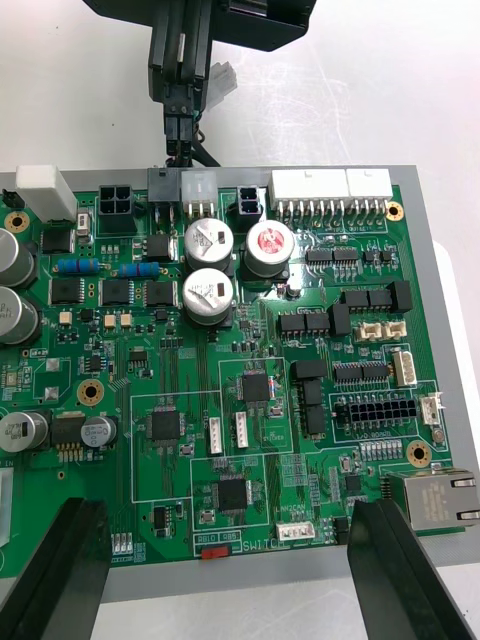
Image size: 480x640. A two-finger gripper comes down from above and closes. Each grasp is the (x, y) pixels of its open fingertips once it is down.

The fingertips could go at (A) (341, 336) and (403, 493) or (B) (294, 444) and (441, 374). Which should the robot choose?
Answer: B

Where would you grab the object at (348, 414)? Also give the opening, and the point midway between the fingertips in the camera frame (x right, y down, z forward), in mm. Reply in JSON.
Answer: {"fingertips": [[278, 408], [465, 415]], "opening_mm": 71, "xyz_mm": [51, 33, 144]}

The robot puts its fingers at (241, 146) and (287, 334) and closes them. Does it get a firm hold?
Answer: Yes

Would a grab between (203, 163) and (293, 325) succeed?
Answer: Yes

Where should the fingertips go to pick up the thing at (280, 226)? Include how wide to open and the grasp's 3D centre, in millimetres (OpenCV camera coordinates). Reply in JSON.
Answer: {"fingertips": [[233, 174], [281, 303]], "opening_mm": 58, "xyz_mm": [9, -34, 156]}

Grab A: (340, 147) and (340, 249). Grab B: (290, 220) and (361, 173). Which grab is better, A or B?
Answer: A

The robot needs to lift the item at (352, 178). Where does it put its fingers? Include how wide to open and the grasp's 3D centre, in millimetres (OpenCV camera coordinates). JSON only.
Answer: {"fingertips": [[320, 154], [333, 240]], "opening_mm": 41, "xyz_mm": [39, -52, 165]}

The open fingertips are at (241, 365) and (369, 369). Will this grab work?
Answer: Yes

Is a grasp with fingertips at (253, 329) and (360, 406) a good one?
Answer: No

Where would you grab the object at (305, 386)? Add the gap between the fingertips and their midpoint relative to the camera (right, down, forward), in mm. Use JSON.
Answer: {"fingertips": [[262, 382], [351, 368]], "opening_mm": 34, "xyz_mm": [27, 20, 146]}

